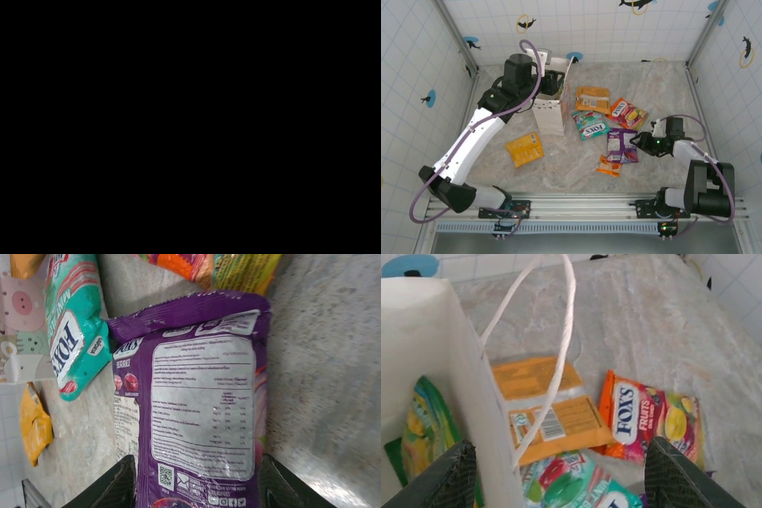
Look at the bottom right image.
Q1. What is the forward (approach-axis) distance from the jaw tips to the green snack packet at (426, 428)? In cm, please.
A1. Roughly 17.9 cm

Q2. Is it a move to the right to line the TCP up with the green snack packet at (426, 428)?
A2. No

